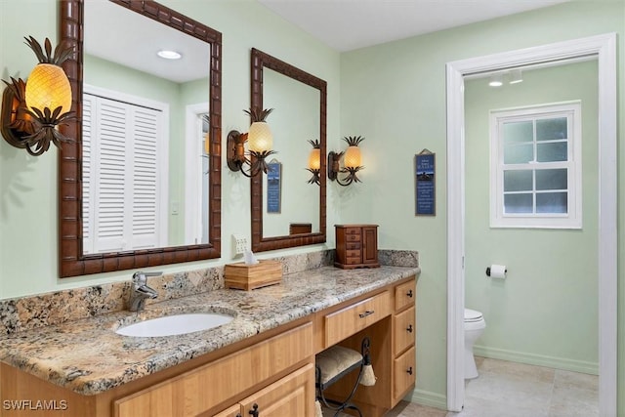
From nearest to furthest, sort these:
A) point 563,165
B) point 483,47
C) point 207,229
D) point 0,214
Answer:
point 0,214 < point 207,229 < point 483,47 < point 563,165

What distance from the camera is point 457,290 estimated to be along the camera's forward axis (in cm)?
268

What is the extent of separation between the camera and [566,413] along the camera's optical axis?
2.65 metres

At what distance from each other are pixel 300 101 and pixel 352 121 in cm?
53

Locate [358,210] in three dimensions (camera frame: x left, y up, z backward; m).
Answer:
(-0.34, -0.01, -3.07)

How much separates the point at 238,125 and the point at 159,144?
1.67ft

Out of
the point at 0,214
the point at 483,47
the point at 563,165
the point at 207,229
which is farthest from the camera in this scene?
the point at 563,165

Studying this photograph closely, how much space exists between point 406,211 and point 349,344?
94cm

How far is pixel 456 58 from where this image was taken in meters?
2.71

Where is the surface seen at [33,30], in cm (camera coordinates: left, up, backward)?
(90, 58, -138)

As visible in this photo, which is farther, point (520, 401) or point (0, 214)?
point (520, 401)

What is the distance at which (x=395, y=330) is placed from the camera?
251cm

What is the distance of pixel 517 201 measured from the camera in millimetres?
3646

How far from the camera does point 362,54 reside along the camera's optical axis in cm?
305

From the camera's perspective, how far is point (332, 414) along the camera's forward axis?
264 centimetres

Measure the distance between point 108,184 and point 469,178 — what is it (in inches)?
121

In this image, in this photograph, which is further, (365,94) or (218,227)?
(365,94)

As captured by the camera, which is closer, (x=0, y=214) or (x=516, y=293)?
(x=0, y=214)

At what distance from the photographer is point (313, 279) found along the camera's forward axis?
2.33m

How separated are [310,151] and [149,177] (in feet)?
4.12

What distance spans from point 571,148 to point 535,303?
50.2 inches

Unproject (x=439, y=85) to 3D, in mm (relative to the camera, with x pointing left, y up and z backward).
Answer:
(-826, 797, -2752)

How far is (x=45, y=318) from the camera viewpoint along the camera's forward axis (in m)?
1.36
